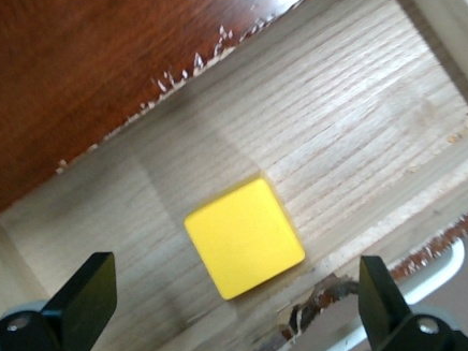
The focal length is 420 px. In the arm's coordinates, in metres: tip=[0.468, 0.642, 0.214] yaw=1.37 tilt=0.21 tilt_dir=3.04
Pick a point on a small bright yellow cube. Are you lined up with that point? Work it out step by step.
Small bright yellow cube: pixel (243, 236)
Where the gripper would land: (249, 237)
Gap right in the picture ≈ -0.004 m
Gap up in the picture ≈ 0.000 m
Picture right, in the arm's axes = (cos(yaw), sin(yaw)) = (cos(1.37), sin(1.37)) = (0.199, 0.980)
Picture up, in the arm's axes = (-sin(yaw), cos(yaw)) = (-0.980, 0.199)
Move = gap right × picture right + gap up × picture up = -0.004 × (0.199, 0.980) + 0.000 × (-0.980, 0.199) = (-0.001, -0.004) m
Goal = tip + move = (0.468, 0.642) + (-0.001, -0.004) = (0.467, 0.638) m
Length of the move = √((-0.001)² + (-0.004)²) = 0.004 m
Lined up (within 0.02 m)? 0.004 < 0.02, so yes
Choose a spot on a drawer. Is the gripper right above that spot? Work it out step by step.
Drawer: pixel (393, 112)
Where the gripper would land: (249, 237)
Gap right in the picture ≈ 0.091 m
Gap up in the picture ≈ 0.070 m
Picture right, in the arm's axes = (cos(yaw), sin(yaw)) = (cos(1.37), sin(1.37)) = (0.199, 0.980)
Picture up, in the arm's axes = (-sin(yaw), cos(yaw)) = (-0.980, 0.199)
Move = gap right × picture right + gap up × picture up = 0.091 × (0.199, 0.980) + 0.070 × (-0.980, 0.199) = (-0.050, 0.103) m
Goal = tip + move = (0.468, 0.642) + (-0.050, 0.103) = (0.418, 0.745) m
Length of the move = √((-0.050)² + 0.103²) = 0.114 m
Lined up (within 0.02 m)? 0.114 ≥ 0.02, so no
